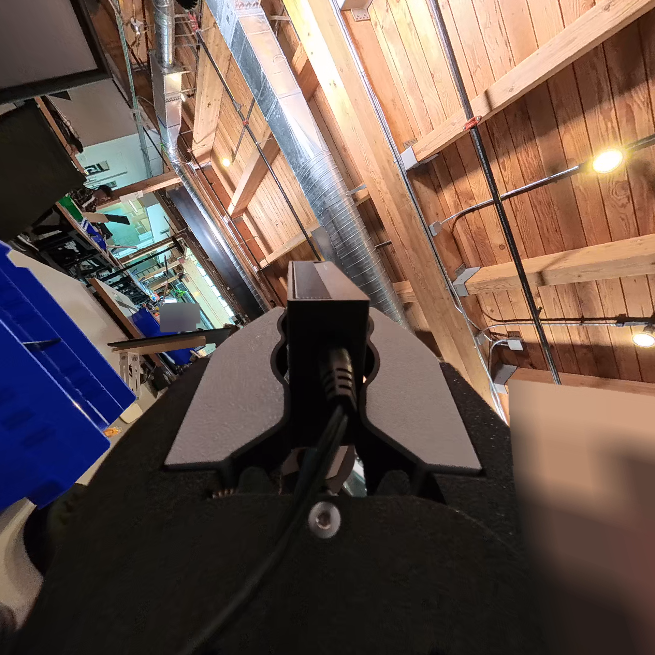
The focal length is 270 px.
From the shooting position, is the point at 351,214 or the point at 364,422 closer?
the point at 364,422

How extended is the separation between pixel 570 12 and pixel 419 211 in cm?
130.5

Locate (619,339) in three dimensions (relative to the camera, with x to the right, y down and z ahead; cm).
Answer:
(239.8, 9.9, 225.5)

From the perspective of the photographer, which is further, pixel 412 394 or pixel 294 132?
pixel 294 132

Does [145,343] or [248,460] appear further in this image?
[145,343]

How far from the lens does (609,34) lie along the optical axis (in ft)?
4.476

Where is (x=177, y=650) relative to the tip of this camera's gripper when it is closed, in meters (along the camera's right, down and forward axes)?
(-0.019, 0.051, -0.108)

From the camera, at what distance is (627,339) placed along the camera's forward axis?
221.3cm

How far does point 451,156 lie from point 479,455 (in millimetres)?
2965

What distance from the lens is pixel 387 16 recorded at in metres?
2.165

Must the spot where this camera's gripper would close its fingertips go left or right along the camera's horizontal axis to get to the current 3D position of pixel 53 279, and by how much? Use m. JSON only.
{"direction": "left", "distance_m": 1.059}

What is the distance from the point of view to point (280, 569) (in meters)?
0.043

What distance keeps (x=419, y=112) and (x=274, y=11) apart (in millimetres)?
1795

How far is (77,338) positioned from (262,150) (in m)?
4.196

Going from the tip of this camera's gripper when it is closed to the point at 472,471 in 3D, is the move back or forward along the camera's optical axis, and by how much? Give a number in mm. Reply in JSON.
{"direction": "back", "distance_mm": 83}

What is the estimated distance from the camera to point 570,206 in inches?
78.62

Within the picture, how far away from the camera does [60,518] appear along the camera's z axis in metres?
0.285

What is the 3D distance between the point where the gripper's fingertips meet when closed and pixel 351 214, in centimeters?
273.4

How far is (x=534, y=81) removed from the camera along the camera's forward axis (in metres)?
1.561

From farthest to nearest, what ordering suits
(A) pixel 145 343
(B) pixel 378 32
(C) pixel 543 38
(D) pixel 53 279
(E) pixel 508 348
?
(E) pixel 508 348 → (B) pixel 378 32 → (C) pixel 543 38 → (D) pixel 53 279 → (A) pixel 145 343

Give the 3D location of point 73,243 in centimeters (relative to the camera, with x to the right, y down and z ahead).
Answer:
(-429.2, -141.5, 464.4)

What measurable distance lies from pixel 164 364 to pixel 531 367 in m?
3.537

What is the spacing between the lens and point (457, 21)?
6.164 feet

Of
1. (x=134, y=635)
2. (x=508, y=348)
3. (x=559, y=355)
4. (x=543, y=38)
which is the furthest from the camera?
(x=508, y=348)

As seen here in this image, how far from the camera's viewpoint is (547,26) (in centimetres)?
160.4

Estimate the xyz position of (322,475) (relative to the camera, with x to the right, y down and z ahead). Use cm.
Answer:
(-0.1, 3.7, 6.8)

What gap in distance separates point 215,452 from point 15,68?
1034mm
